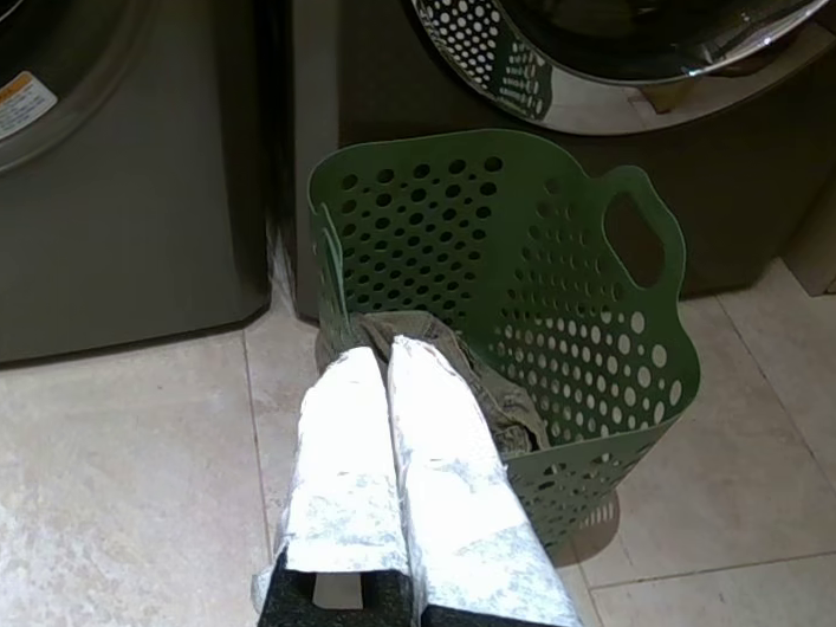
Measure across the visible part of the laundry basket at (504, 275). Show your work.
Real size ≈ 40.4 cm
Opposite edges: (365, 144), (668, 428)
Size in pixels = √((668 - 365)² + (428 - 144)²) = 415 px
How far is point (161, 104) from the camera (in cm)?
75.6
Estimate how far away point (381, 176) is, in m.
0.813
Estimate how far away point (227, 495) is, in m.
0.905
